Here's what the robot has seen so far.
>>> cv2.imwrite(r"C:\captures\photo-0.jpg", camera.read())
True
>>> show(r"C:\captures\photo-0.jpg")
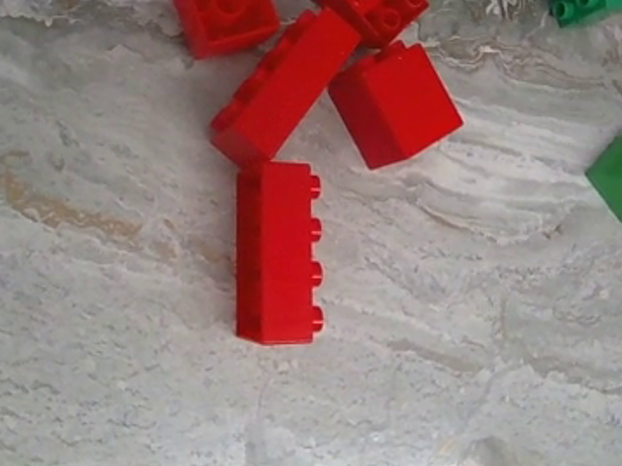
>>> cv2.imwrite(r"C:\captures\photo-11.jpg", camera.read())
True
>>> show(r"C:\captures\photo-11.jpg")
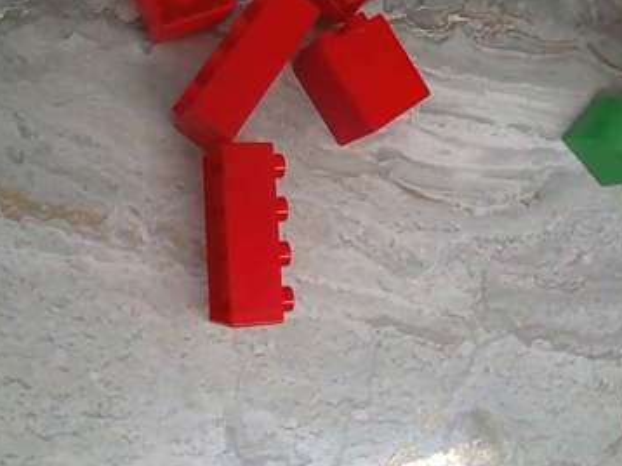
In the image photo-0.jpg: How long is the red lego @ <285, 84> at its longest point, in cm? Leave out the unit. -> 6.9
